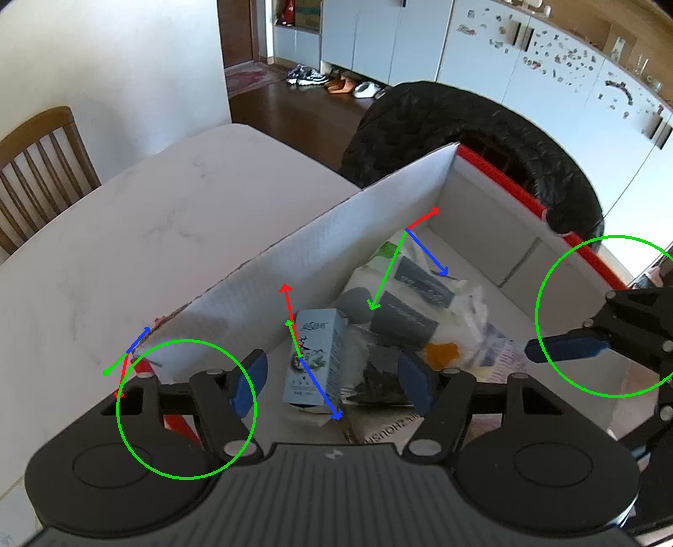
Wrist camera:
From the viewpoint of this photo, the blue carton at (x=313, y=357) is 20.3 centimeters away.
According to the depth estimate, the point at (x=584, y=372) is 23.2 centimeters from the camera.
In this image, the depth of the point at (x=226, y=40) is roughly 204.8 centimeters.
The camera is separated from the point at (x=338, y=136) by 171.9 centimeters.
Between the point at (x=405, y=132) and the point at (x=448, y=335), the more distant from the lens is the point at (x=405, y=132).
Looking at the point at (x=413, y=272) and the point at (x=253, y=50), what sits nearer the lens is the point at (x=413, y=272).
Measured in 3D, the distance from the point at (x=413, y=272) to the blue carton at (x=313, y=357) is 9.0 centimeters.
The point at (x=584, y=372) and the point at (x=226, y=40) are 309.1 centimeters apart.
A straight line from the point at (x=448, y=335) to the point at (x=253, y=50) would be 314.5 centimeters long.
